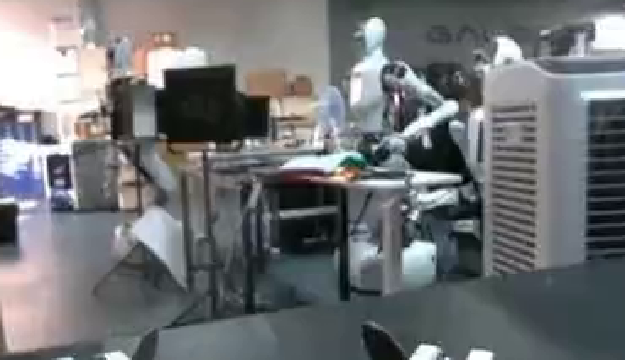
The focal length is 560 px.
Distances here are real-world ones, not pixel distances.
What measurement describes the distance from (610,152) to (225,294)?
201.2 centimetres

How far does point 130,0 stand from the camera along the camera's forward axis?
6.901m

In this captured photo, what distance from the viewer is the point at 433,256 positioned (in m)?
3.365

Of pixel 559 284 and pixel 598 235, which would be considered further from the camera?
pixel 598 235

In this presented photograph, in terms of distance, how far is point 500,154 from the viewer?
1768 millimetres

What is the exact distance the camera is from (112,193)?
6325 millimetres

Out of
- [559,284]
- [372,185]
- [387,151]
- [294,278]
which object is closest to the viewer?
[559,284]

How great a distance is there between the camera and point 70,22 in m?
6.557

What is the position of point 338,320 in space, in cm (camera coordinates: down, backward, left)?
(16.7, -66.6, -2.9)

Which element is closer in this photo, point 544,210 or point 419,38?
point 544,210

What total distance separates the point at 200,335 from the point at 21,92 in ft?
22.323

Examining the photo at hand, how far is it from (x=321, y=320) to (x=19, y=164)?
257.56 inches

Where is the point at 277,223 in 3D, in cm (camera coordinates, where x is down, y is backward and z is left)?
(36.9, -464.5, 30.0)

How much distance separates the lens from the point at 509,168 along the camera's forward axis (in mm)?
1733

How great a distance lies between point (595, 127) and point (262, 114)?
11.137 ft

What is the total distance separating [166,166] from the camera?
4226 mm

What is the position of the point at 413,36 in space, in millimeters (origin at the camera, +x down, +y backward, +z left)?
(-1813, -7401, -1241)

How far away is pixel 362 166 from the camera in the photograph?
2178 millimetres

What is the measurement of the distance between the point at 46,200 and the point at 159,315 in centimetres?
403.3

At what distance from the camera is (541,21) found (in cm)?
727.3

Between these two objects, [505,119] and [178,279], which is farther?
[178,279]

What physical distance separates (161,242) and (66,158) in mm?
3526

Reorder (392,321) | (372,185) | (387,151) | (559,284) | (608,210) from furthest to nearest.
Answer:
(387,151) > (372,185) > (608,210) > (559,284) > (392,321)
